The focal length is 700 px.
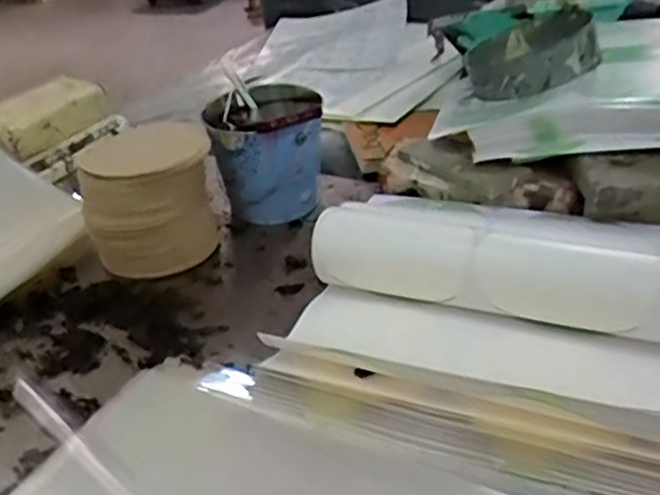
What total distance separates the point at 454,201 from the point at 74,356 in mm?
456

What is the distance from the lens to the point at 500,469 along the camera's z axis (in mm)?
528

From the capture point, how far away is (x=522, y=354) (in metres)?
0.675

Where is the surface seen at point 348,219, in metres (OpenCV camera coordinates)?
(0.018, -0.028, 0.712)

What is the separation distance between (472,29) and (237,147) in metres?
0.526

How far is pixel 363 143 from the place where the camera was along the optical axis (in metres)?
1.042

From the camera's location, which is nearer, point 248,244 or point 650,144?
point 650,144

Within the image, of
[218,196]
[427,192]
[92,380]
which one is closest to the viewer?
[92,380]

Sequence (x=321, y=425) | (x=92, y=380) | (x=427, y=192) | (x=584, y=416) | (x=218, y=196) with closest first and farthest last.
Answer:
(x=584, y=416), (x=321, y=425), (x=92, y=380), (x=427, y=192), (x=218, y=196)

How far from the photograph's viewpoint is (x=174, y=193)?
0.756 meters

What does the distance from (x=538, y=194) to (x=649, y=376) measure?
25.6cm

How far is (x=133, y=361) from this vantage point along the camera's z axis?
699mm

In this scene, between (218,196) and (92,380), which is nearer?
(92,380)

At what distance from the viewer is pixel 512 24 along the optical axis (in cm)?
107.3

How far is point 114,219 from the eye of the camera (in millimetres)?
786

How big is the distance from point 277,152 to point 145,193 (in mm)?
170

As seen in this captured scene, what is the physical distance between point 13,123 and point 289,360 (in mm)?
603

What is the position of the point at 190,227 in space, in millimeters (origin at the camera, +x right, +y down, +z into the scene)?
(-157, -23, 795)

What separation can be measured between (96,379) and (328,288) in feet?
0.804

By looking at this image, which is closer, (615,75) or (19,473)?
(19,473)

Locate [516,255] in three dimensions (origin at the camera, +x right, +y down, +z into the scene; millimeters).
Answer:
(170, 7, 641)

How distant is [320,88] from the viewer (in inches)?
49.17

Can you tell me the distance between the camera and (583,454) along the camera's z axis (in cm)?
51.9
